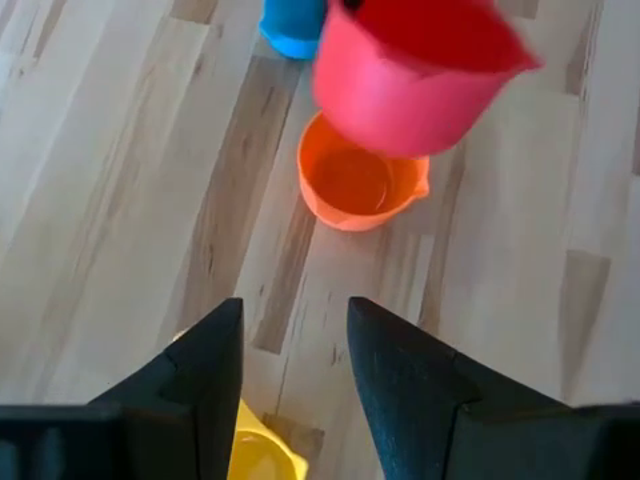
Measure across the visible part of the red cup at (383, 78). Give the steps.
True size ≈ 7.3 cm
Endpoints: (315, 78), (511, 78)
Size in pixels = 511 - 315 = 196 px
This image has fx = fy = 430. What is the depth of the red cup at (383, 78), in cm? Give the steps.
Depth = focal length · true size / size in pixels = 430 · 7.3 / 196 = 16.0 cm
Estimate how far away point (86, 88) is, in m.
0.365
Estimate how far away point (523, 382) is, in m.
0.296
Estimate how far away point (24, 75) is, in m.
0.370
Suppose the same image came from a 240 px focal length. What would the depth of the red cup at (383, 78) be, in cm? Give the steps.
Depth = focal length · true size / size in pixels = 240 · 7.3 / 196 = 8.9 cm
